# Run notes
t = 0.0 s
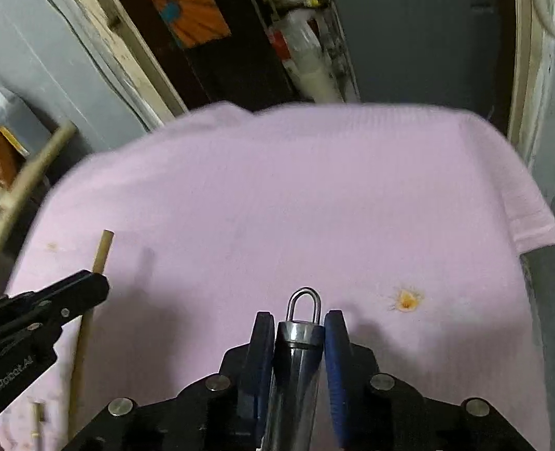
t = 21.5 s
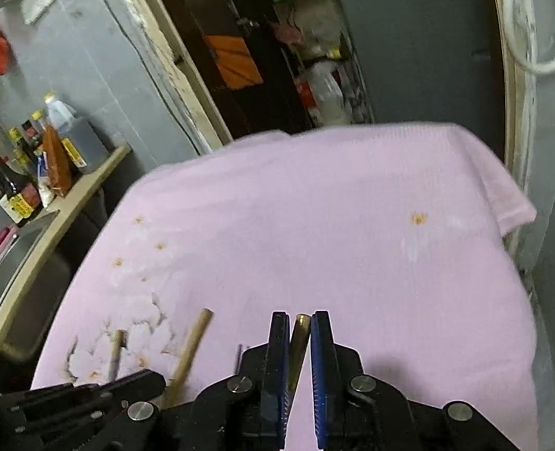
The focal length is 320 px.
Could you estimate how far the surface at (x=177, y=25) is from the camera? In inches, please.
Around 23.5 inches

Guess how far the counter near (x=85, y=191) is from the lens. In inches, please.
Around 25.7 inches

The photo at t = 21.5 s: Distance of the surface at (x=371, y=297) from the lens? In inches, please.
Around 8.2 inches

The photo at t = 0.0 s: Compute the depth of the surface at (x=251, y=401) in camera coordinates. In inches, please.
Around 2.8 inches

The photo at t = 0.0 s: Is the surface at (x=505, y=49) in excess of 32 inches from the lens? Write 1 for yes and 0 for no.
0

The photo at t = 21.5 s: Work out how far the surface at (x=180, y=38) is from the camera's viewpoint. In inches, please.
Around 24.1 inches

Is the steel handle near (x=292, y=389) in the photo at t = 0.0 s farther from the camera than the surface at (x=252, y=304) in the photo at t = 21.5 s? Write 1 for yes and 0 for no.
0

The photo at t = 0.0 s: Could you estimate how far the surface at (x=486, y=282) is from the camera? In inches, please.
Around 5.1 inches

